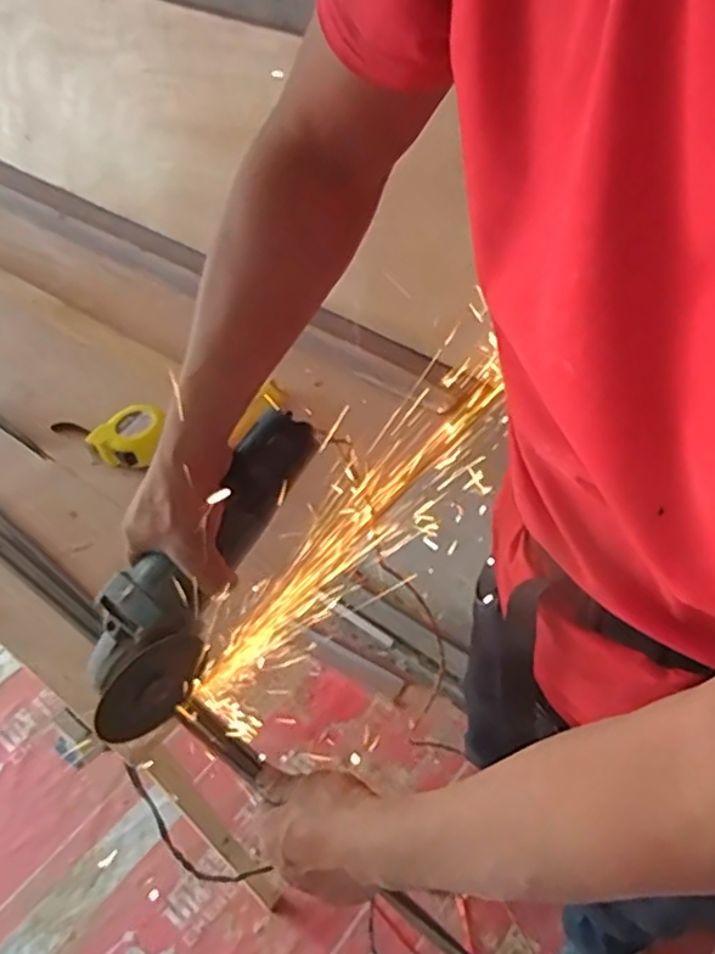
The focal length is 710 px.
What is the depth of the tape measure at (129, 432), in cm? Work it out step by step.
Endpoints: (84, 437), (159, 437)
True size: about 8.0 cm
Size in pixels = 159 - 84 = 75 px
Distance = focal length * true size / size in pixels = 710 * 8.0 / 75 = 75.7 cm
